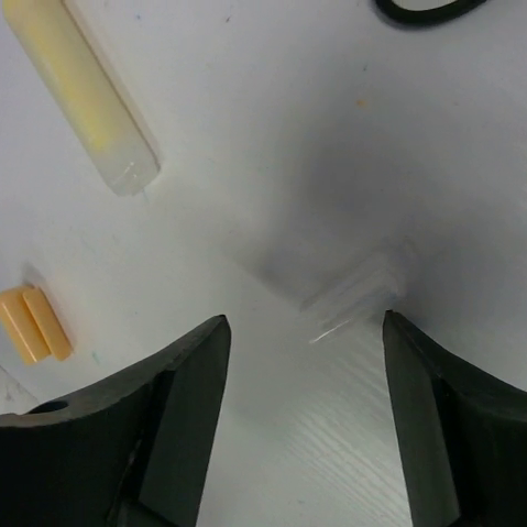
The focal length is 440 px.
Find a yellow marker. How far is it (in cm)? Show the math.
Location: (26, 316)
Endpoints: (11, 289), (49, 354)
Size in pixels = √((49 - 11)² + (354 - 289)²) = 75 px
True size ≈ 3.8 cm
Depth = focal length × true size / size in pixels = 440 × 3.8 / 75 = 22.3 cm
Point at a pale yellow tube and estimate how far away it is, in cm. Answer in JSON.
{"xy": [56, 46], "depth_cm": 16.0}
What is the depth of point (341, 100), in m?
0.131
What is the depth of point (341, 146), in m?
0.136
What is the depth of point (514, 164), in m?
0.117
